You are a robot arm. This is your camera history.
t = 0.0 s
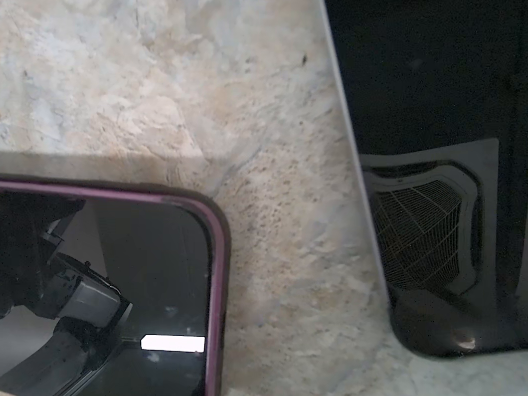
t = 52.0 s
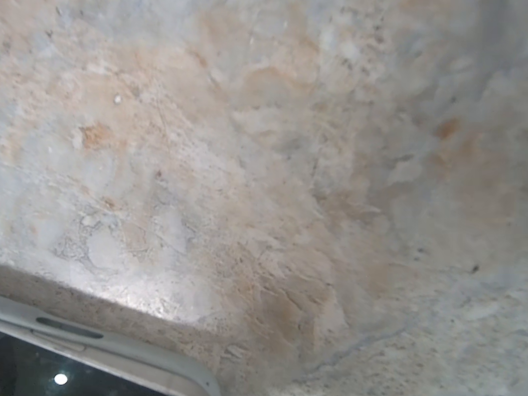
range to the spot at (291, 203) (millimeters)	97
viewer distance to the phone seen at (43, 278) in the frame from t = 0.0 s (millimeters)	95
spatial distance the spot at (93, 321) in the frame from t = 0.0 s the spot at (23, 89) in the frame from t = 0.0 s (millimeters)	76
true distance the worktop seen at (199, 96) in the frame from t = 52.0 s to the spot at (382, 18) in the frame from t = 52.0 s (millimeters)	47
